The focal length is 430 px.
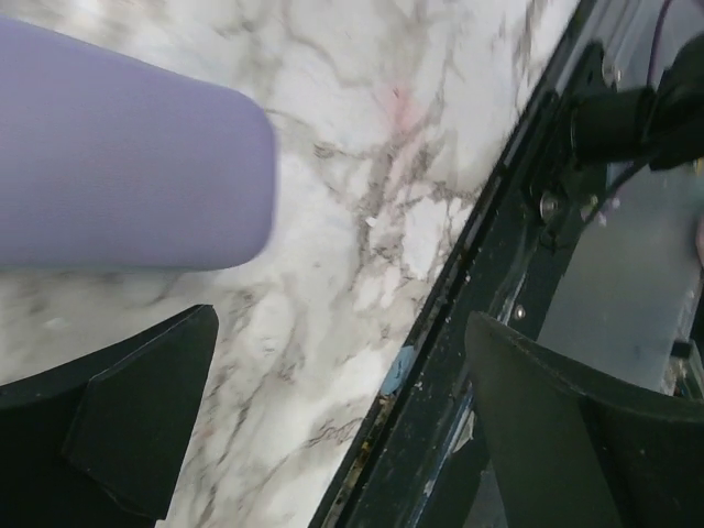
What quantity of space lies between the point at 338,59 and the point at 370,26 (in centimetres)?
3.3

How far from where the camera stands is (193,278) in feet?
0.641

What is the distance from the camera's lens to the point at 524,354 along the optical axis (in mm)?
102

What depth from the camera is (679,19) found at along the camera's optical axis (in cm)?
55.3

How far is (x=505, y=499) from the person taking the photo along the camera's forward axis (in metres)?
0.108

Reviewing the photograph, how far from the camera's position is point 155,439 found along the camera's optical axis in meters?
0.105

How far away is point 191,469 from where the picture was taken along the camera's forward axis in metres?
0.201

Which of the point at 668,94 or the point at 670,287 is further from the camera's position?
the point at 670,287

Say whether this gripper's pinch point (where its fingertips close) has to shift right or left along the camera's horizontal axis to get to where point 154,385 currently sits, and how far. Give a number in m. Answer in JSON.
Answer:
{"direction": "left", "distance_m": 0.042}

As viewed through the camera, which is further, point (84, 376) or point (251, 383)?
point (251, 383)

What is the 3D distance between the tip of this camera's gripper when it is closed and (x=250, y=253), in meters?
0.043

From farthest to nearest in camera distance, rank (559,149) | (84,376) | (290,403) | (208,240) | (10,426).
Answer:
(559,149)
(290,403)
(208,240)
(84,376)
(10,426)

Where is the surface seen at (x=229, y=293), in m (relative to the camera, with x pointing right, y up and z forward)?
(-0.060, -0.011, 0.207)

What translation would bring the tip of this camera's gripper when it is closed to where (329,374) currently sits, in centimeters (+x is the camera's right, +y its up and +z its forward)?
(-0.8, -4.2, 10.0)

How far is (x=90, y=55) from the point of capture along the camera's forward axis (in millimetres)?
123

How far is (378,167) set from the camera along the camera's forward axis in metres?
0.261

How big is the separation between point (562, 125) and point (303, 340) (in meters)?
0.310

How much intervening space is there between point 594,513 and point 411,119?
0.246 m

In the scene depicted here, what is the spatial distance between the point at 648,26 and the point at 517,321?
418mm

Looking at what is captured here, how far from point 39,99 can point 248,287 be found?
117 millimetres

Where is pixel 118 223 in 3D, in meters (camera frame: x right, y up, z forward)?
(-0.072, 0.014, 0.130)

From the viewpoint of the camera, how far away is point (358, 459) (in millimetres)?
272

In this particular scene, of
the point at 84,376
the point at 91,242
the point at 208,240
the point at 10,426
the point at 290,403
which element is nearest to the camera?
the point at 10,426

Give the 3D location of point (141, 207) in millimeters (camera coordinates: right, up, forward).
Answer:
(-66, 19, 133)

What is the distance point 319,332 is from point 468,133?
0.183 m

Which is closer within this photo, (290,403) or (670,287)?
(290,403)

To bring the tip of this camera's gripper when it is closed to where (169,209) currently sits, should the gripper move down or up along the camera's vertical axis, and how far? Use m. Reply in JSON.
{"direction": "up", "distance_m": 0.038}
